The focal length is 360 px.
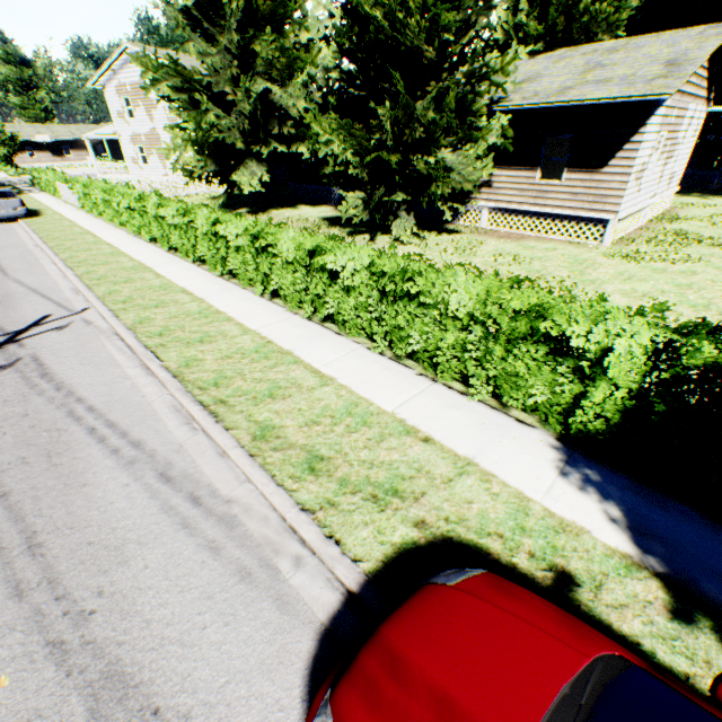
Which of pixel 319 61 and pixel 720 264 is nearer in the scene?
pixel 720 264

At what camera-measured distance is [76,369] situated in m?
6.88

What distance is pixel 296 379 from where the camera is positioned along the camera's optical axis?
623cm

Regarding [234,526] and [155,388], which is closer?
[234,526]

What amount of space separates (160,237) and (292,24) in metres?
12.0

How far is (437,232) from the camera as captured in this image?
1567 cm

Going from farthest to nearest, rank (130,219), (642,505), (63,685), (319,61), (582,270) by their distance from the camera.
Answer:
(319,61) > (130,219) > (582,270) > (642,505) > (63,685)

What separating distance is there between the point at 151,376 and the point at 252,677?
17.4ft

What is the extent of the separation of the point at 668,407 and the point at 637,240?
13.5 meters

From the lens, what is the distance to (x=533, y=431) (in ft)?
16.5

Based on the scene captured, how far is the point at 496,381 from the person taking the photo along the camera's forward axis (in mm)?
5270

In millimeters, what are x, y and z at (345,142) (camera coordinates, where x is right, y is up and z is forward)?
(-529, 7582, 12539)

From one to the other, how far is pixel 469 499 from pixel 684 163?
23.0 meters

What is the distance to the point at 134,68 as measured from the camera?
1132 inches

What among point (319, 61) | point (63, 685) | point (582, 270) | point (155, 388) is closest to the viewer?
point (63, 685)

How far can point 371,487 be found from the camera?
4.27 meters

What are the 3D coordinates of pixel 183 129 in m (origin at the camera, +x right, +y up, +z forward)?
(-9.74, 12.71, 19.80)

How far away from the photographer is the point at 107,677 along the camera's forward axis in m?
2.89

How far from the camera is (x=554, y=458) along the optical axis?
459cm

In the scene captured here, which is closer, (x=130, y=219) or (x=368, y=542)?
(x=368, y=542)

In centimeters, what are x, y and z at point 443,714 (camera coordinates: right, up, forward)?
(44, -186, 190)

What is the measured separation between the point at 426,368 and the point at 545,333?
6.81ft

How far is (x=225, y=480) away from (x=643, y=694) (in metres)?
4.17
